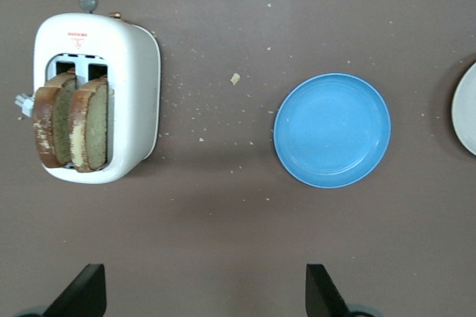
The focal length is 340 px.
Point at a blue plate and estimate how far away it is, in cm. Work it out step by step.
Pixel: (333, 124)
Endpoints: (274, 130), (390, 130)
Size in the image = 390 - 274 = 116 px
True size: about 19.7 cm
Depth = focal length * true size / size in the image = 340 * 19.7 / 116 = 57.7 cm
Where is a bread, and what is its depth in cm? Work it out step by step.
Pixel: (89, 102)
Endpoints: (87, 82), (87, 172)
Size in the image = 172 - 82 = 90 px
True size: about 10.5 cm
Depth = focal length * true size / size in the image = 340 * 10.5 / 90 = 39.7 cm
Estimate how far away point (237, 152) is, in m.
0.612
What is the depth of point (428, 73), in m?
0.577
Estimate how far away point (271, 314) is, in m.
0.681
